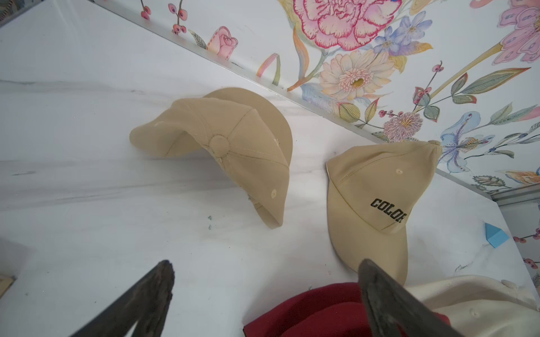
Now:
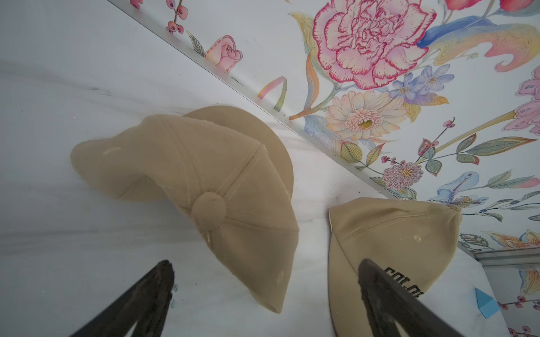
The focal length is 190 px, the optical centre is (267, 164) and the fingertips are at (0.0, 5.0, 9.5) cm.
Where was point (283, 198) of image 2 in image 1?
[270, 141]
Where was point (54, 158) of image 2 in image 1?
[117, 141]
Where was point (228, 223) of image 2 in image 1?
[231, 154]
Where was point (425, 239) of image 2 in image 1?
[406, 171]
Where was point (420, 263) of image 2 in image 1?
[402, 191]
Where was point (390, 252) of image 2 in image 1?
[377, 186]
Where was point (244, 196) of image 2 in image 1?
[241, 138]
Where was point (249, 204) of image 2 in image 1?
[245, 144]
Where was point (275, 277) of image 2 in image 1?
[269, 192]
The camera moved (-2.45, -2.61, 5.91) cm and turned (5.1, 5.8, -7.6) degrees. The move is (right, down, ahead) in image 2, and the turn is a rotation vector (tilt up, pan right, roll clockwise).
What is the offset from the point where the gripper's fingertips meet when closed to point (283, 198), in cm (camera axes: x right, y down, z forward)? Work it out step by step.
Same point in image 1: (270, 141)
Lens distortion: small, but non-square pixels can throw off triangulation
Estimated depth ≈ 12.9 cm
Right of the camera = (x - centre x) * depth / focal length = (283 - 267) * 12.9 / 190 = 1.1 cm
Down from the camera = (y - centre y) * depth / focal length = (198 - 164) * 12.9 / 190 = 2.3 cm
From the fingertips = (right, down, depth) - fingertips = (1.1, 2.3, 12.9) - (0.0, 5.0, 9.5) = (1.1, -2.7, 3.4) cm
Between the fingers? no
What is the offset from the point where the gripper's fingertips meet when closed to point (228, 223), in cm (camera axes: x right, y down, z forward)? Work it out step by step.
Same point in image 1: (231, 154)
Lens distortion: small, but non-square pixels can throw off triangulation
Estimated depth ≈ 9.2 cm
Right of the camera ≈ -1.9 cm
Down from the camera ≈ 2.7 cm
From the fingertips = (right, down, depth) - fingertips = (-1.9, 2.7, 9.2) - (0.0, 5.0, 9.5) = (-1.9, -2.3, -0.3) cm
Between the fingers? no
